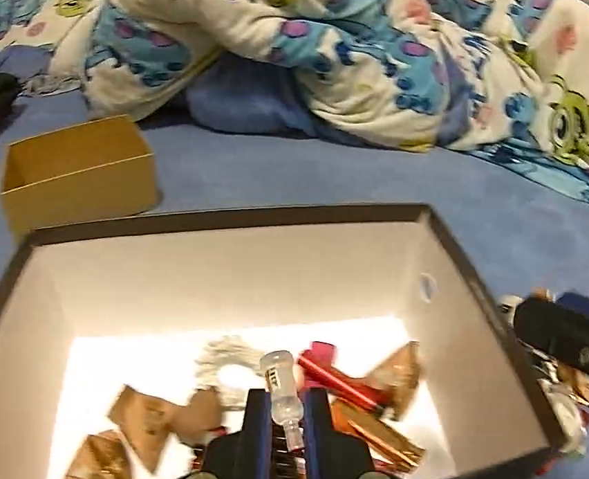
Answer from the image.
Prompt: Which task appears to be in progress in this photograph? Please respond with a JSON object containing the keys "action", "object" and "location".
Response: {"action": "picking up or placing", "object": "small clear vial-like item", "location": "large white container with a dark rim"}

Prompt: Depth reading at the point at [32, 120] (inches)?
Response: Somewhere near 32.2 in.

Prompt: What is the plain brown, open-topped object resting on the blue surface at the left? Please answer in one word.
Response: Box

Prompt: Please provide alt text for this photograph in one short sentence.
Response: A dark gripper is positioned at a small clear item above a white, dark-rimmed container of assorted objects on a bed-like blue surface.

